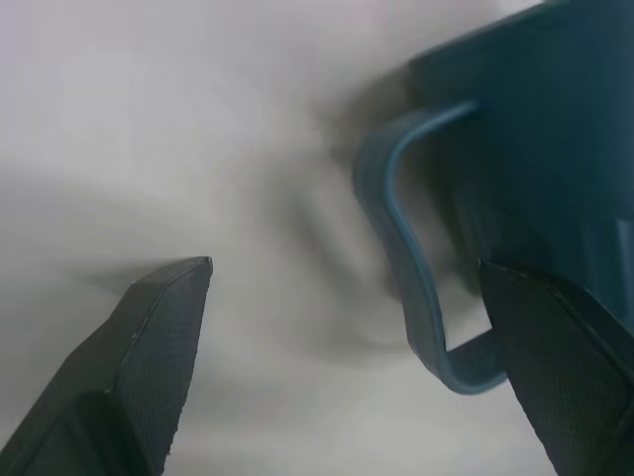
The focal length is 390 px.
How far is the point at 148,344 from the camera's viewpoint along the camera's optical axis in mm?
66

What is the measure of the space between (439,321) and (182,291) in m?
0.058

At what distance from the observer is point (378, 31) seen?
0.379 ft

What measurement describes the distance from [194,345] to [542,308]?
0.075 meters

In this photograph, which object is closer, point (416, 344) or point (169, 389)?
point (169, 389)

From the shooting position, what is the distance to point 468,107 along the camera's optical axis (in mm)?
88

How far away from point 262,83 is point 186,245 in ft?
0.164

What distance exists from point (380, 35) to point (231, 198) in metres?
0.066

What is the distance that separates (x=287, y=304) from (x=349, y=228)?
0.032 meters

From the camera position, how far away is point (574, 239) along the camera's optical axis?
0.264 feet

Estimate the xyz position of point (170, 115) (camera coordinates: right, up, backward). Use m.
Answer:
(-0.038, 0.032, -0.101)

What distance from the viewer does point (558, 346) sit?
6.9cm

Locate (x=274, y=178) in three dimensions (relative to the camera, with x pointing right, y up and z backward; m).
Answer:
(-0.012, 0.018, -0.114)

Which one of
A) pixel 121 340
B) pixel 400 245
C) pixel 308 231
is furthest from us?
pixel 308 231

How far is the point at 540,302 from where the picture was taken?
0.075 meters

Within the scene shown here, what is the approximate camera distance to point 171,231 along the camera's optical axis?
108 mm

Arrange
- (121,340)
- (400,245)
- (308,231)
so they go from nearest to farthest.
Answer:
(121,340) → (400,245) → (308,231)

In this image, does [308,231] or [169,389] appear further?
[308,231]

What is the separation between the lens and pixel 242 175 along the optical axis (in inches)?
4.35

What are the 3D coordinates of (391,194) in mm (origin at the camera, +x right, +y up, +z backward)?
(16, 10, -85)

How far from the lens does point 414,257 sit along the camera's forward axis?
3.41 inches

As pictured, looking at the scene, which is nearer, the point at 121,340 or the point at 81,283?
the point at 121,340

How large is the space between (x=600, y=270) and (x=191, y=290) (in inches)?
3.43
